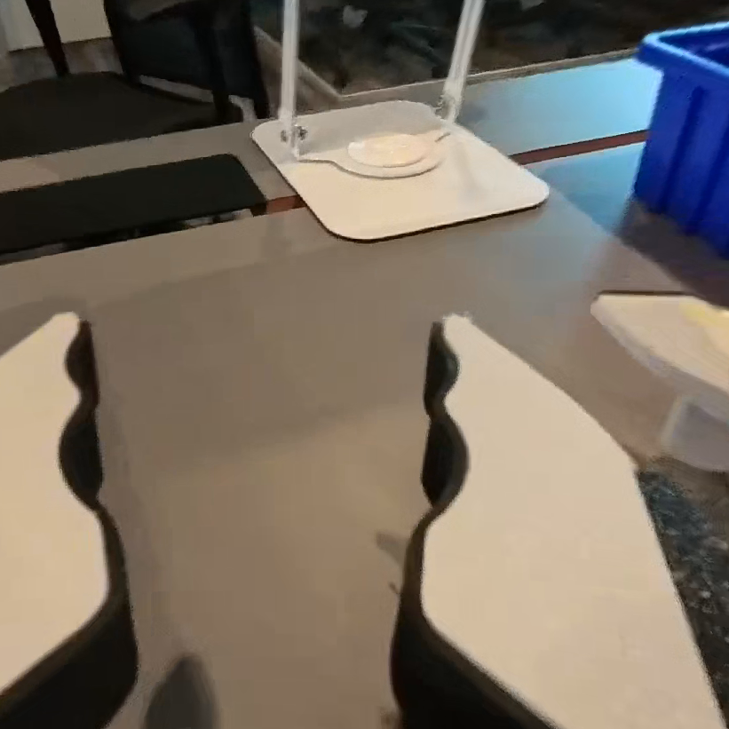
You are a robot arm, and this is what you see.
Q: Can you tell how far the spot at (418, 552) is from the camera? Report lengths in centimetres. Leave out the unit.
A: 8.2
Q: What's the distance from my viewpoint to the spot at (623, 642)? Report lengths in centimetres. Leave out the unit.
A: 7.4
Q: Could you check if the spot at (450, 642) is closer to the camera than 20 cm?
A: yes
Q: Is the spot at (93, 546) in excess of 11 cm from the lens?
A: no
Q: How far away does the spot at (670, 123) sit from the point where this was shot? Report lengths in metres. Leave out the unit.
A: 0.494
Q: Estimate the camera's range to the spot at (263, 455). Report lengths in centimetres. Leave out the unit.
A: 32.9
